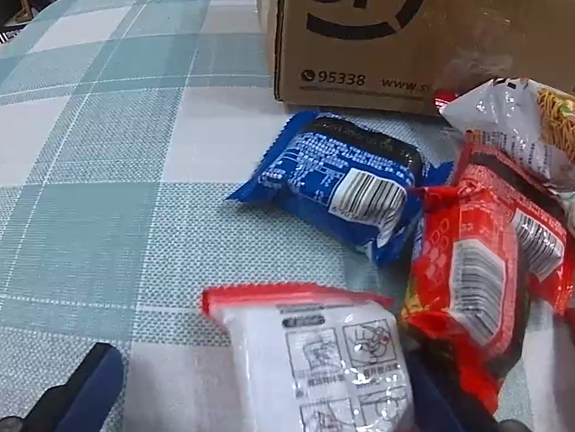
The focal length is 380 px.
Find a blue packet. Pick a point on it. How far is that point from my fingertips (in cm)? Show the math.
Where the fingertips would meet: at (260, 347), depth ≈ 13.1 cm
Blue packet: at (345, 176), depth ≈ 15.6 cm
Ahead = object depth - fingertip depth = 15.6 - 13.1 = 2.5 cm
Right of the fingertips ≈ 3.6 cm
Down from the fingertips ≈ -6.6 cm
Total distance = √(ahead² + right² + down²) = √(2.5² + 3.6² + (-6.6)²) = 7.9 cm
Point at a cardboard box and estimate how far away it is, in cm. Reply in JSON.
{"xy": [379, 10], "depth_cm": 16.1}
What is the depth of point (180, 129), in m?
0.214
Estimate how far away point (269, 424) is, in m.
0.097
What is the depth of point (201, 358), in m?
0.143
